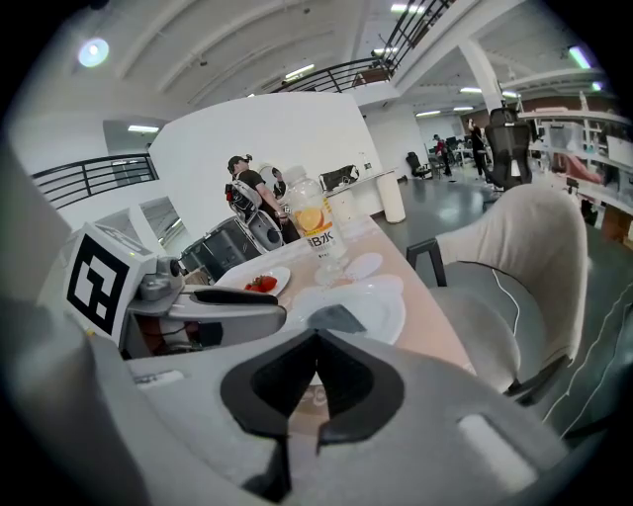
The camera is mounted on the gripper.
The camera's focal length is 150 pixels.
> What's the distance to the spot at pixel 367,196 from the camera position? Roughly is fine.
208 centimetres
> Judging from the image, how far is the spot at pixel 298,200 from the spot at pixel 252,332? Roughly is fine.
19 centimetres
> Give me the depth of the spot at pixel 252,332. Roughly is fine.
11 centimetres
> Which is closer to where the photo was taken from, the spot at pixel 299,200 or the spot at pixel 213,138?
the spot at pixel 299,200
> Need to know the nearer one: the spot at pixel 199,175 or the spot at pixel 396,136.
the spot at pixel 199,175
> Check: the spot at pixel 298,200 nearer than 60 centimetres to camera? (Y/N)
Y
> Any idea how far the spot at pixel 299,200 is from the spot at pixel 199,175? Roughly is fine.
301 centimetres
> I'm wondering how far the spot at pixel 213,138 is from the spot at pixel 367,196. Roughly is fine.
268 centimetres
